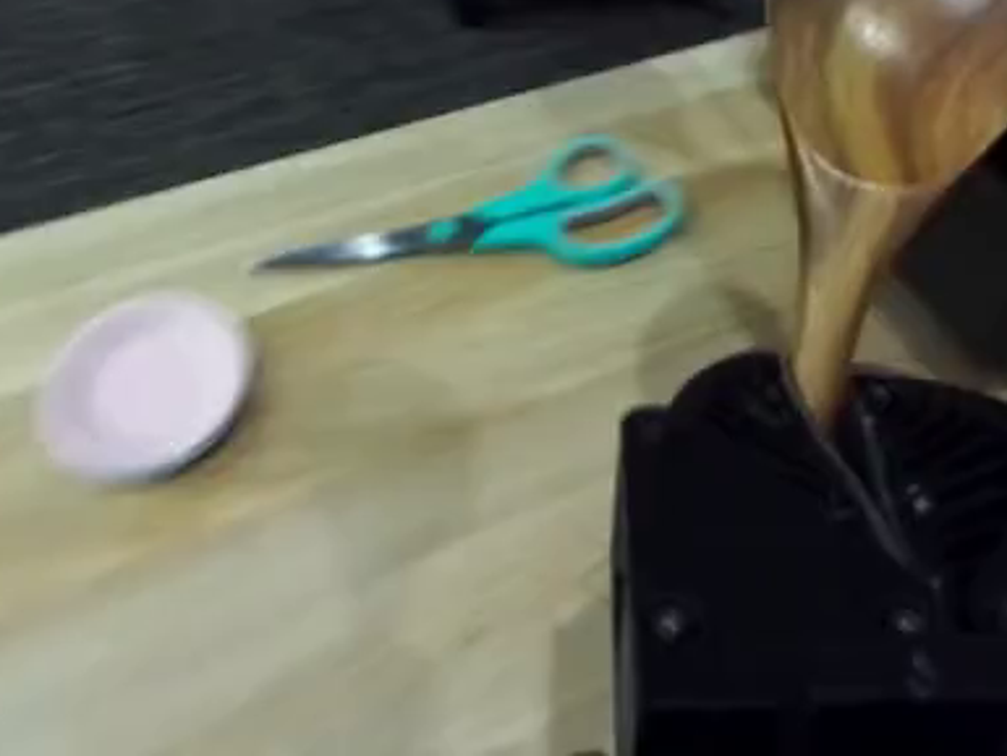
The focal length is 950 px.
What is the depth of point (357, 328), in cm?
44.0
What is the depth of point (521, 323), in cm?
44.8
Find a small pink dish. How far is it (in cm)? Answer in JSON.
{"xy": [147, 380], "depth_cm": 41.4}
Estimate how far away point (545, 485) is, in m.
0.406
